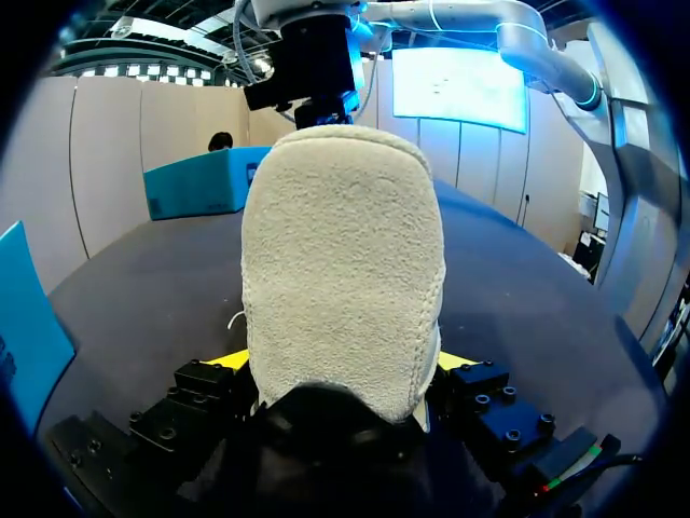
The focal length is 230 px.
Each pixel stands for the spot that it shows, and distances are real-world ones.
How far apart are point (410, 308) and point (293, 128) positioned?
271.9 cm

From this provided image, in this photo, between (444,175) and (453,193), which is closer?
(453,193)

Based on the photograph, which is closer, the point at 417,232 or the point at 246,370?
the point at 417,232

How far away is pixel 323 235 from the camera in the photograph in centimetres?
6.6

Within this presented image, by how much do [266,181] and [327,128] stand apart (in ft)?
0.083

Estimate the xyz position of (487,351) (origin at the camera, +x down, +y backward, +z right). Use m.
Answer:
(0.063, -0.132, 0.105)

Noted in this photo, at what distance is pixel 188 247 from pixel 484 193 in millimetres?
2317

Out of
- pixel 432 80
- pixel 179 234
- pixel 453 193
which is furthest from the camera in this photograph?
pixel 432 80

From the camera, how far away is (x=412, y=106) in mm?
1426

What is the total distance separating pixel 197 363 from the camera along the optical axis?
0.078 metres

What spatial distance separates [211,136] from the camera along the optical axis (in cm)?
198.9

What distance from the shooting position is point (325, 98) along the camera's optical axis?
0.159 meters

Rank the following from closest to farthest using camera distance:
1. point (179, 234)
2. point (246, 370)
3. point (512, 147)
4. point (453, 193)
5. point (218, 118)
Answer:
1. point (246, 370)
2. point (179, 234)
3. point (453, 193)
4. point (512, 147)
5. point (218, 118)

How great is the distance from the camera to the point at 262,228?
6.8 cm

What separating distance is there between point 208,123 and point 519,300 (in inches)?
114.15

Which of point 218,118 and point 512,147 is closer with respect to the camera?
point 512,147

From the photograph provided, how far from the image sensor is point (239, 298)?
18.9 centimetres

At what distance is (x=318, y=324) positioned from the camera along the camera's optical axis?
2.66 inches

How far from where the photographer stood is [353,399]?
64 millimetres

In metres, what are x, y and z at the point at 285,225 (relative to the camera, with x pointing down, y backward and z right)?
(-0.012, -0.067, -0.018)

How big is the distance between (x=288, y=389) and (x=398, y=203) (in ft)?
0.228

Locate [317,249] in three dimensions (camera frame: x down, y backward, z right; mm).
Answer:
(-4, -66, -7)

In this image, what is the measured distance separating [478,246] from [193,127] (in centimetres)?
271.9
